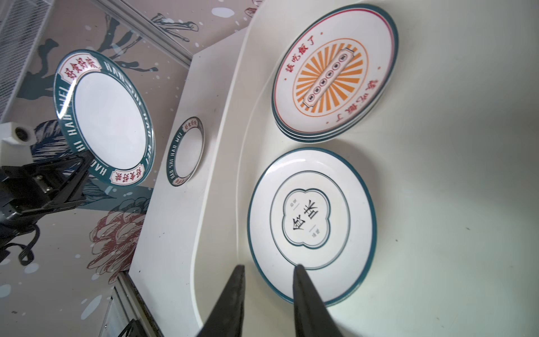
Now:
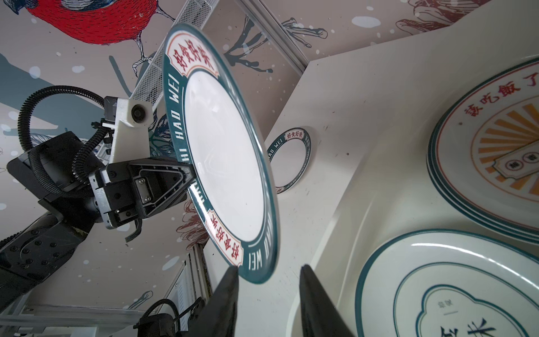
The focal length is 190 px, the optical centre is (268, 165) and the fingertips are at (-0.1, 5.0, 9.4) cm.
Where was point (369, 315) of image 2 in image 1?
[256, 238]
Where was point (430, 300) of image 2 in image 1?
[286, 205]
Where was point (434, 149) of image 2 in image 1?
[274, 101]
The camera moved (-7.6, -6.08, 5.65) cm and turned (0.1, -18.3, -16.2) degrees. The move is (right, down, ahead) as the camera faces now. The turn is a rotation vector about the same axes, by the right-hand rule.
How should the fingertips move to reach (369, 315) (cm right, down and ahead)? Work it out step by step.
Same point in image 1: (256, 238)
Lens distortion: small
Without the rotation = (256, 238) rotated by (-0.1, 18.3, 16.2) degrees = (296, 242)
Shift in x = 296 - 369 = -73 px
Pixels from centre = 296 - 268 = 28 px
Depth = (focal length · move right - pixels from centre · move ahead) / shift = (190 · (-7.6) - 28 · 5.65) / (-73) = (-1444 - 158.2) / (-73) = -1602.2 / (-73) = 21.9 cm
Right of the camera ≈ 11.6 cm
Down from the camera ≈ 16.3 cm
Offset = (right, down, depth) - fingertips = (11.6, 16.3, 21.9) - (-0.1, 5.0, 9.4) = (11.7, 11.3, 12.5) cm
If I closed now, would that point be between the fingertips? no
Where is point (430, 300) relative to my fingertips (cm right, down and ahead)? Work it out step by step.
Same point in image 1: (286, 205)
Lens distortion: small
Without the rotation = (286, 205) rotated by (-0.1, 18.3, 16.2) degrees = (337, 221)
Shift in x = 337 - 430 = -93 px
Pixels from centre = 337 - 268 = 69 px
Depth = (focal length · move right - pixels from centre · move ahead) / shift = (190 · (-7.6) - 69 · 5.65) / (-93) = (-1444 - 389.85) / (-93) = -1833.85 / (-93) = 19.7 cm
Right of the camera ≈ 16.9 cm
Down from the camera ≈ 13.1 cm
Offset = (right, down, depth) - fingertips = (16.9, 13.1, 19.7) - (-0.1, 5.0, 9.4) = (17.0, 8.1, 10.3) cm
If I closed now, would that point be between the fingertips? no
